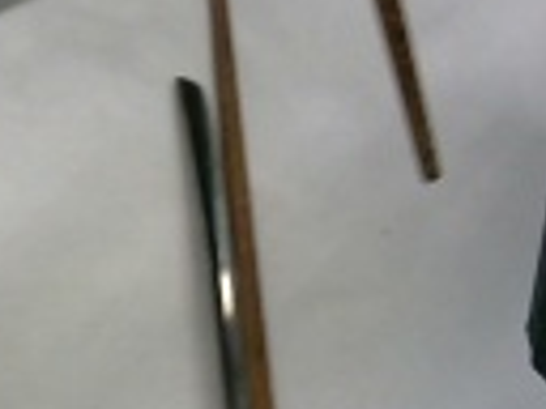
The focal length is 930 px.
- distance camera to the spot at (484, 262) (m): 0.296
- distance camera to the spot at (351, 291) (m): 0.261
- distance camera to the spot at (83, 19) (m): 0.273
